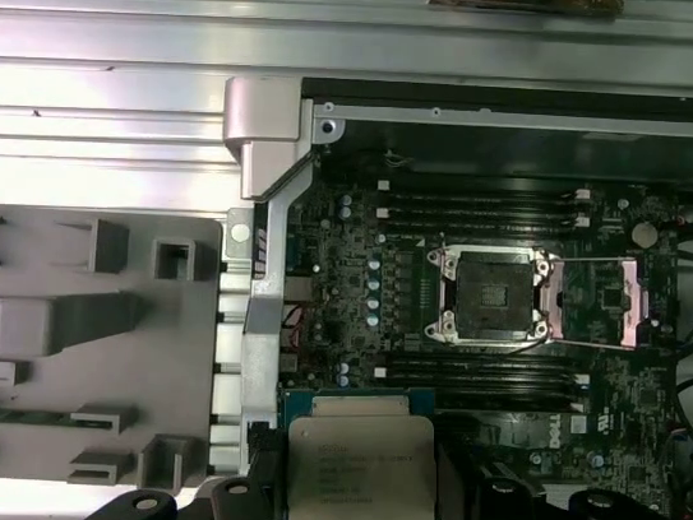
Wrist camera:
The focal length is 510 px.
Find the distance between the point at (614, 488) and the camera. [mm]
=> Around 387 millimeters.
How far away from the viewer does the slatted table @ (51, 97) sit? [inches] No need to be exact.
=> The depth is 15 inches.
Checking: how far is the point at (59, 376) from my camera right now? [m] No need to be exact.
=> Maybe 0.38 meters.
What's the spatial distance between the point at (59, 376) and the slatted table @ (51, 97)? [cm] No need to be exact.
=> About 22 centimeters.
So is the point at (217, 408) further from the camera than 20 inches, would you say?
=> no
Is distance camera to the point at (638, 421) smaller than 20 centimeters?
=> no
